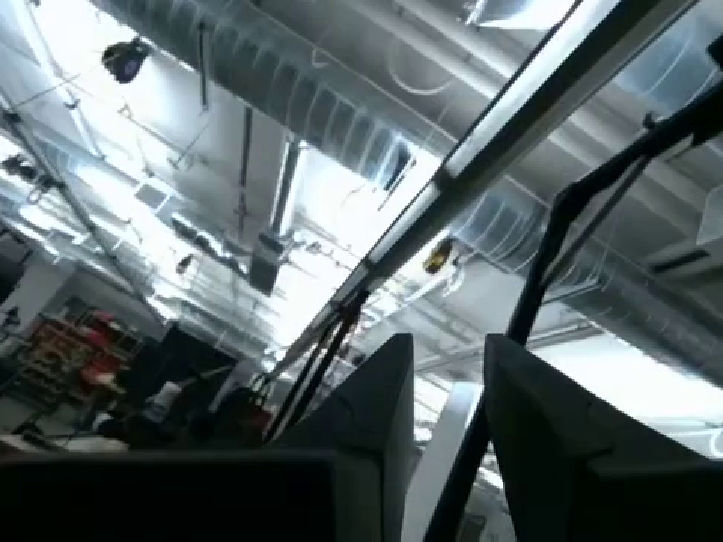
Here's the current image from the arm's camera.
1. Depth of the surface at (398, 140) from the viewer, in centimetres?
Somewhere near 223 cm.
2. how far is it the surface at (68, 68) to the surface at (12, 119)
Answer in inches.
My estimate is 40 in.
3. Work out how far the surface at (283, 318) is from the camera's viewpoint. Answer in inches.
About 201 in from the camera.
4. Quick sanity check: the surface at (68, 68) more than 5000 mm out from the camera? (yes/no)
no
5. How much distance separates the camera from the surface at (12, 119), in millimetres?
Roughly 4037 mm from the viewpoint.
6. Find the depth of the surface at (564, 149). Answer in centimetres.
The surface at (564, 149) sits about 216 cm away.
